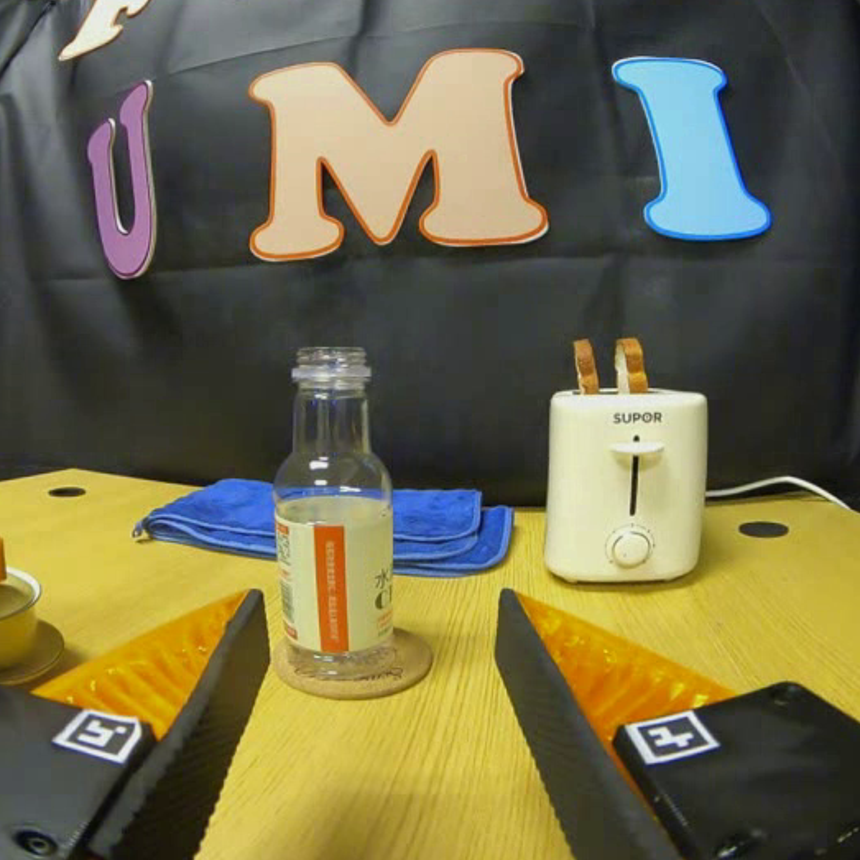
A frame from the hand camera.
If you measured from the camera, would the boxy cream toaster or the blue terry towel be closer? The boxy cream toaster
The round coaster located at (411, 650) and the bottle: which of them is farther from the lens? The round coaster
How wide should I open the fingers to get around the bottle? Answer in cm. Roughly 5.2 centimeters
